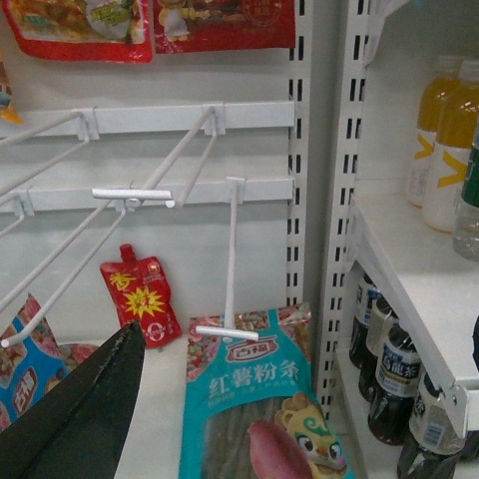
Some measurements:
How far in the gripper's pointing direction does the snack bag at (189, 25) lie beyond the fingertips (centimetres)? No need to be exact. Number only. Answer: 40
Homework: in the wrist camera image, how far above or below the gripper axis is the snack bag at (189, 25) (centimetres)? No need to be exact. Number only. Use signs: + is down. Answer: -6
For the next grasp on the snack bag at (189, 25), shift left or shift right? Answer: left
